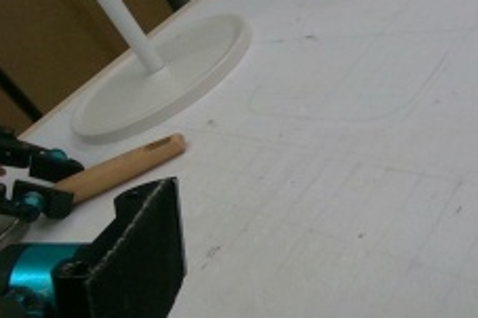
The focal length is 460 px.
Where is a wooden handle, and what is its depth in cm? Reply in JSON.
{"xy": [121, 169], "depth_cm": 33.9}
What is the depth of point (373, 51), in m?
0.331
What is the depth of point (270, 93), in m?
0.354
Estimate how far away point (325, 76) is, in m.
0.335
